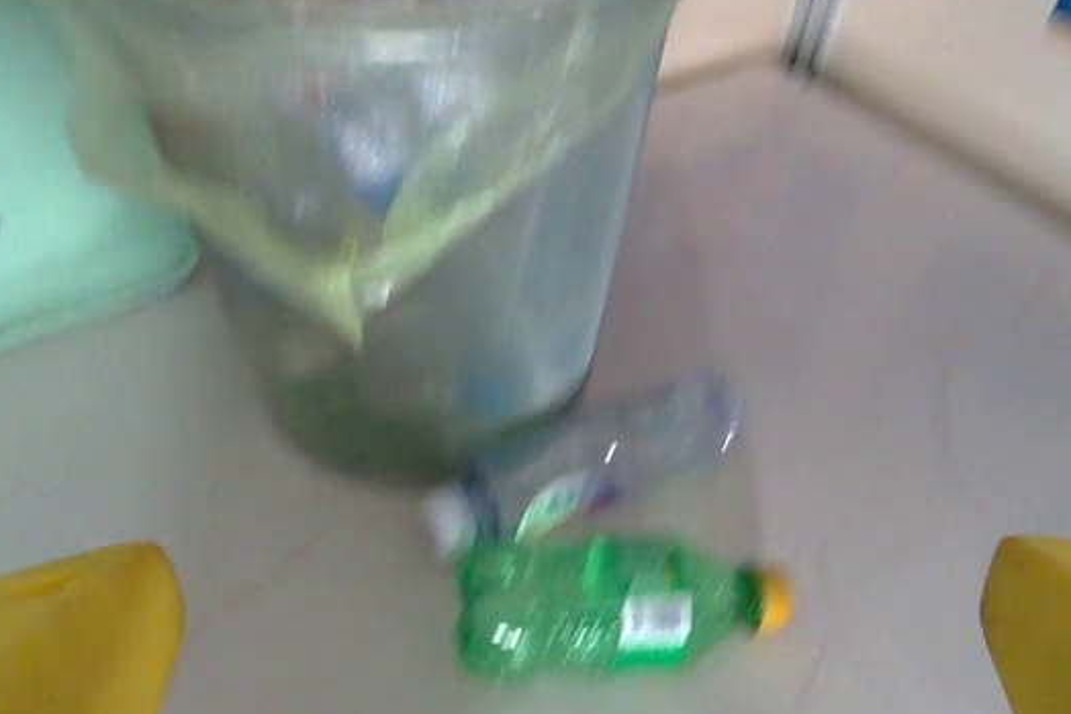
<question>In this gripper camera view, is the bottle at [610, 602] narrow enough to fit between fingers that open to 0.03 meters? Answer yes or no.</question>
<answer>No</answer>
<question>So if the bottle at [610, 602] were to go to where the white cap at [450, 518] is, what's that move in the camera's left/right, up/down and forward/back? Measure in metres. Round it. Count left and up and forward as positive.</question>
<answer>0.08, 0.02, 0.04</answer>
